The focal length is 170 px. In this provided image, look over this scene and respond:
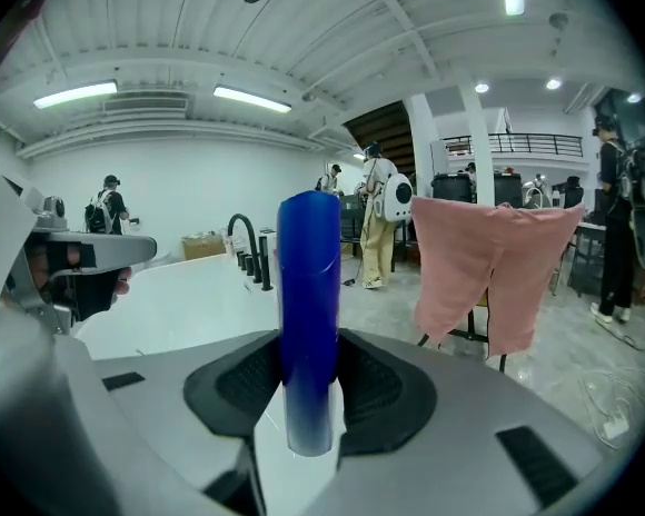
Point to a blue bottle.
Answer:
[310,321]

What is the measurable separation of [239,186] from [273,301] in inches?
132.74

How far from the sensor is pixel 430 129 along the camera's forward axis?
9.107 feet

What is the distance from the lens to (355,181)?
5479 millimetres

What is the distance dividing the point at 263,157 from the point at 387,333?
3.904m

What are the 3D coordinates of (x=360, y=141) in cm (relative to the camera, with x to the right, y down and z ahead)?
(92.2, -266.4, 334.2)

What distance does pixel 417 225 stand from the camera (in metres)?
0.611

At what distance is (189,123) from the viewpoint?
1.740 metres

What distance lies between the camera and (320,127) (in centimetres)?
299.9

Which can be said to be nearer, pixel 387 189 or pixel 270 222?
pixel 387 189

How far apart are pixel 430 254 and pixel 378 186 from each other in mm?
1075

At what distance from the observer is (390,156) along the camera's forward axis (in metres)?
3.389

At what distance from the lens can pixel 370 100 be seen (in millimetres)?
2083

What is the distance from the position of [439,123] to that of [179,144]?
8954 mm

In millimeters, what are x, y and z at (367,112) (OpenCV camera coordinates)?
(909, -2751, 2524)

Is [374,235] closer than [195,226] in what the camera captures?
Yes

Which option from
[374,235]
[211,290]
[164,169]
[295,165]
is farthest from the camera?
[295,165]

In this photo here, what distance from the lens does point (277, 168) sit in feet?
11.551
